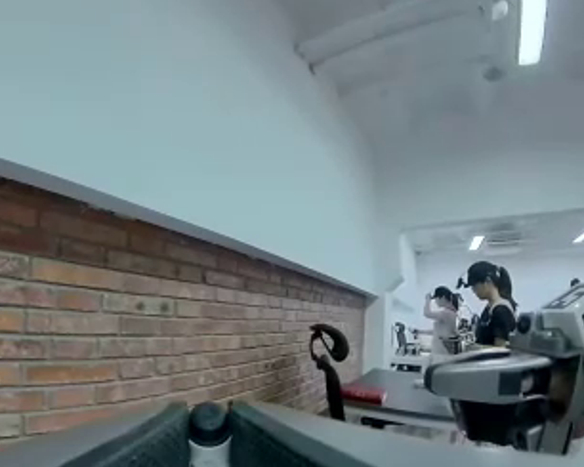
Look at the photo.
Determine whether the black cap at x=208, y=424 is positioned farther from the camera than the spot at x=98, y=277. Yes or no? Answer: no
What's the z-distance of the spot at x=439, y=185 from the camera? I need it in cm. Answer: 286.2 cm
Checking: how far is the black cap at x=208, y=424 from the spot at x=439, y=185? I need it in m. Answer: 3.190 m
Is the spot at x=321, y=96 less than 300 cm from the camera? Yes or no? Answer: yes
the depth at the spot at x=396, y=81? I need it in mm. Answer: 2416 mm
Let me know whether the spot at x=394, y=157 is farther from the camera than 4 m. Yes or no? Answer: no
